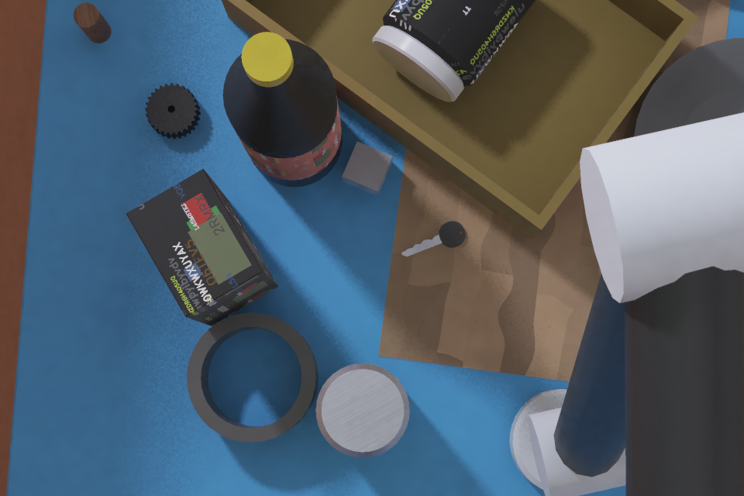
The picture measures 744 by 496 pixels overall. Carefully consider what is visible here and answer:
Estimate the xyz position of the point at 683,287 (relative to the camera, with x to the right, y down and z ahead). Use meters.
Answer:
(0.116, 0.015, 0.552)

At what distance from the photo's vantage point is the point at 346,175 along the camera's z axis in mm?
1151

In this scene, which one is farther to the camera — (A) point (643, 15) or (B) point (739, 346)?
(A) point (643, 15)

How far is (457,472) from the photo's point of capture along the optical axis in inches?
45.66

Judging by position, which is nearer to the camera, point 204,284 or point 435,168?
point 204,284

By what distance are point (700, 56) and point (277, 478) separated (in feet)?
1.536

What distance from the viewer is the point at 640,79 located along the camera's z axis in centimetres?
111.1

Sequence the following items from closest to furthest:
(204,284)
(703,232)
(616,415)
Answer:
(703,232), (616,415), (204,284)

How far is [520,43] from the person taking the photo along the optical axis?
1.187 meters

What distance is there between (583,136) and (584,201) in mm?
596

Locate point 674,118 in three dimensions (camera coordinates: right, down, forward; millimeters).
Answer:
(239, -102, 1176)

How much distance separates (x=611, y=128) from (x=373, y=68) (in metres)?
0.201

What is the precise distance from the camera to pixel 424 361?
116.7 cm

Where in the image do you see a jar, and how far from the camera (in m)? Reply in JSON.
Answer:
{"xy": [446, 40], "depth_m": 1.101}

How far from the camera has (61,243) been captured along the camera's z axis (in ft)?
3.863

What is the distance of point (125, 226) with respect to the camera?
1179 mm

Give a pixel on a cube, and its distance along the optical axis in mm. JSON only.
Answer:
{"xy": [367, 168], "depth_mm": 1152}

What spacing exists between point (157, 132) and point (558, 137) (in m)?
0.318

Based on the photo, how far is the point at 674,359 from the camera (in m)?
0.559
